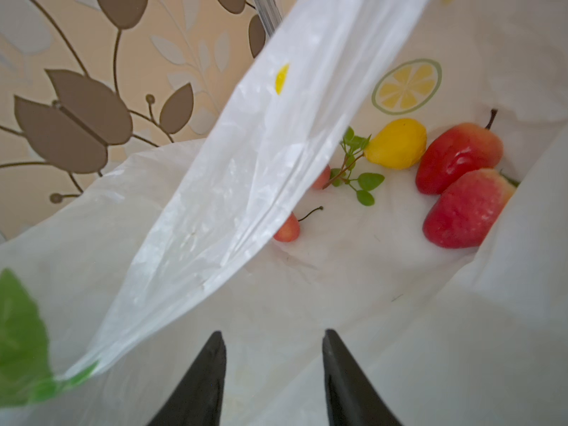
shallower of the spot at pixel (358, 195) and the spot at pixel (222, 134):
spot at pixel (222, 134)
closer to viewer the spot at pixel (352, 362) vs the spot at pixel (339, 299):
spot at pixel (352, 362)
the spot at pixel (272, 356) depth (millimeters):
243
